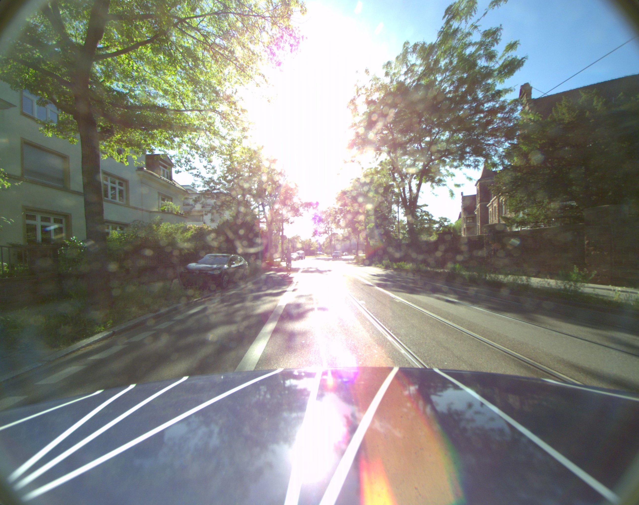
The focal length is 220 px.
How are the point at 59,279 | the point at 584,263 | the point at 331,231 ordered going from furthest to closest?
1. the point at 331,231
2. the point at 584,263
3. the point at 59,279

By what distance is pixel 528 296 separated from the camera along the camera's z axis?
728cm

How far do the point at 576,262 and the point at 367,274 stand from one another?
993 centimetres

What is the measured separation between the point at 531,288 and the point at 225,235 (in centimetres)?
2680

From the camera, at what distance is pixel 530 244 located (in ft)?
34.7

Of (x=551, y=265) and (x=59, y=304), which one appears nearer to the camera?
(x=59, y=304)

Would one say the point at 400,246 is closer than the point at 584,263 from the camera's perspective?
No

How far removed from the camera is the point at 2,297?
600 centimetres

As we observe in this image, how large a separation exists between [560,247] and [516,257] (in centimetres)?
207

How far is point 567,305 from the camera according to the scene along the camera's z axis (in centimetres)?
610

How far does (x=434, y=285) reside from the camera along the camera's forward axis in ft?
35.8

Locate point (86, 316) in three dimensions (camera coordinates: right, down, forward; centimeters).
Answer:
(-531, 139, 509)

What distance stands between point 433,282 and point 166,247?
1589 cm

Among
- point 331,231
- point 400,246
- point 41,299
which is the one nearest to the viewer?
point 41,299

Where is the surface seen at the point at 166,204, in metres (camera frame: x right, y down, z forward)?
(-14.42, -4.67, 20.90)

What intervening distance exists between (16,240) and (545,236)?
77.6 ft

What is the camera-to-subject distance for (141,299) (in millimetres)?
6753

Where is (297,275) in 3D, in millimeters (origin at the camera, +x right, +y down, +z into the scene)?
(-1678, 1505, 16211)

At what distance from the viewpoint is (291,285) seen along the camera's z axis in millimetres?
11506

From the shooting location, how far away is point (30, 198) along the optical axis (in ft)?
35.0

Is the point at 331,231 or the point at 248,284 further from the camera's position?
the point at 331,231

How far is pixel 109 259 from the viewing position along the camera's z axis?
39.8 ft

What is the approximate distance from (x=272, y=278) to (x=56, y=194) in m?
12.1
